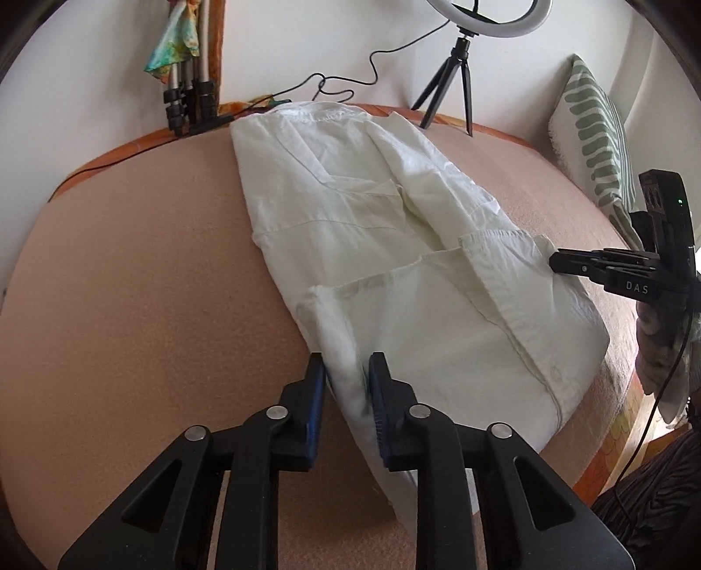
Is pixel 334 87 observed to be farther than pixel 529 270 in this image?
Yes

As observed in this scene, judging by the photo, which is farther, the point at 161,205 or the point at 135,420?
the point at 161,205

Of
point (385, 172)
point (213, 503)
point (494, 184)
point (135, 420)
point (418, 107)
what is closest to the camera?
point (213, 503)

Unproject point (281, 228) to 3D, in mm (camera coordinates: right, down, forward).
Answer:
(-43, -41, 173)

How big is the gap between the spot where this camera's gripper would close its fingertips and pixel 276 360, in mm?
37

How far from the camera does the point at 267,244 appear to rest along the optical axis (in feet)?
0.56

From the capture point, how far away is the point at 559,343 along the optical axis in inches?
5.92

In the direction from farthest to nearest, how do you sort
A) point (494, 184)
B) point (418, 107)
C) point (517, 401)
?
point (418, 107) > point (494, 184) > point (517, 401)

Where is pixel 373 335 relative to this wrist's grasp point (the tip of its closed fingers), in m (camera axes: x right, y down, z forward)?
(0.014, -0.012, 0.005)

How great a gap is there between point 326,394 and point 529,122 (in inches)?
36.52

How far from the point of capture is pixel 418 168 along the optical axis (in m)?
0.23

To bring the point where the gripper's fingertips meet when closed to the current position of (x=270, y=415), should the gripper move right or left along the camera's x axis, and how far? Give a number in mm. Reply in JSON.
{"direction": "left", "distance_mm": 23}

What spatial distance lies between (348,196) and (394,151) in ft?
0.32

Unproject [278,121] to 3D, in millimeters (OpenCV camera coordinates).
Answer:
(-75, -190, 253)

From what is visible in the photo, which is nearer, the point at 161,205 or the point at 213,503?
the point at 213,503

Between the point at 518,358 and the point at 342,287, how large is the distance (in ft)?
0.39

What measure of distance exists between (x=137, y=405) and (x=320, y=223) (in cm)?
16.2

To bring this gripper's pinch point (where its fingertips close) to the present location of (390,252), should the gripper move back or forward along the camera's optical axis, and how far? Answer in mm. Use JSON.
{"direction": "forward", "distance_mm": 43}

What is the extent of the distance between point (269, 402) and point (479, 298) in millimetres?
138

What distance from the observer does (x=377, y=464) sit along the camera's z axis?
0.10 metres

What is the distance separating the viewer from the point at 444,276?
162 mm

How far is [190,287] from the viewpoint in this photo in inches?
6.09

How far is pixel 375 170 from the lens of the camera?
23.4 centimetres

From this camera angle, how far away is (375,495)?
0.338 feet

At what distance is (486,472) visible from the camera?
5.7 centimetres

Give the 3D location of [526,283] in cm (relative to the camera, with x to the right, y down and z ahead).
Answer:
(14.0, -0.6, 17.4)

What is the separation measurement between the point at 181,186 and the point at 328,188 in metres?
0.15
